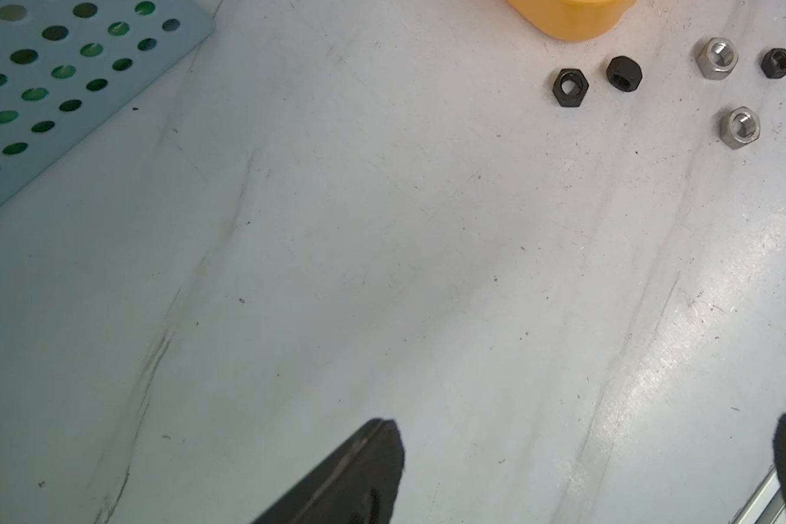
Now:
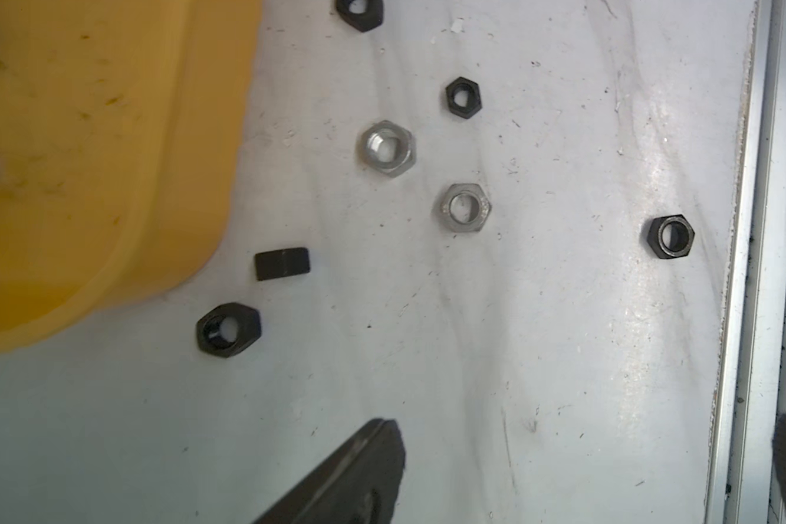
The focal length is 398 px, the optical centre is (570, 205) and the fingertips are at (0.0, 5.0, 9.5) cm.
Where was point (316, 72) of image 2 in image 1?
out of view
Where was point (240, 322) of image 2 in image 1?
[577, 89]
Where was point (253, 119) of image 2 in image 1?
out of view
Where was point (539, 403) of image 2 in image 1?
[703, 290]
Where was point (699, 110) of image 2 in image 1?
out of view
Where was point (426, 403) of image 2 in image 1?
[638, 227]
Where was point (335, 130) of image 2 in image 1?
[690, 26]
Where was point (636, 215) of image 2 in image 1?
out of view
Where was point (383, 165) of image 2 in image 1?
[709, 65]
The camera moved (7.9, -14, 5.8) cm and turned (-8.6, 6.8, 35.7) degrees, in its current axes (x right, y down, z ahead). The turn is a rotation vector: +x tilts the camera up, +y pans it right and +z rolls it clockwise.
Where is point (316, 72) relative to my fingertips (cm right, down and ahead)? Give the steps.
Same point in image 1: out of view, so can't triangulate
Estimated depth ≈ 20.7 cm
Right of the camera ≈ -13.3 cm
Down from the camera ≈ -6.5 cm
From the fingertips = (right, down, depth) - fingertips = (-13.3, -6.5, 20.7) - (0.0, 5.0, 9.5) = (-13.3, -11.5, 11.2) cm
Would the fingertips close on that exact spot? no
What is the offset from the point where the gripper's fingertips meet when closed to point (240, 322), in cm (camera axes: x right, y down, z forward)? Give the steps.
Same point in image 1: (577, 89)
Lens distortion: small
With the camera's turn undone = (577, 89) rotated by (8.6, -6.8, -35.7) degrees = (439, 56)
Parallax in y = 56 - 322 = -266 px
Pixels from centre = 56 - 205 = -149 px
Depth = (focal length × move down - pixels from centre × move ahead) / parallax = (398 × (-14) - (-149) × 5.8) / (-266) = (-5572 - (-864.2)) / (-266) = -4707.8 / (-266) = 17.7 cm
Right of the camera ≈ -14.8 cm
Down from the camera ≈ 4.9 cm
From the fingertips = (right, down, depth) - fingertips = (-14.8, 4.9, 17.7) - (0.0, 5.0, 9.5) = (-14.8, -0.1, 8.2) cm
Would the fingertips close on that exact spot? no
